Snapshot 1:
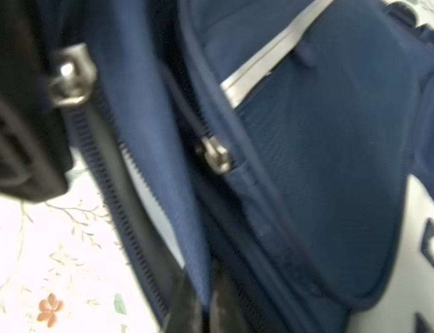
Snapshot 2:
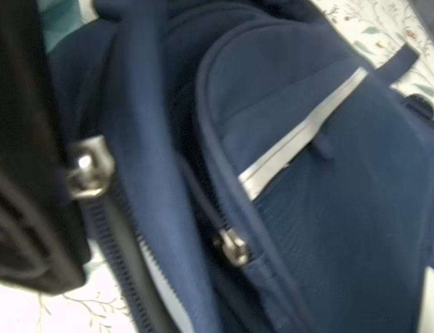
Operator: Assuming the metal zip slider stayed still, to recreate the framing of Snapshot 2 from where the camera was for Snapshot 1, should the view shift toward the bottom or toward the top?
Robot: toward the top
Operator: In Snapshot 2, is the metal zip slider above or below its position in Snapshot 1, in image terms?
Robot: below
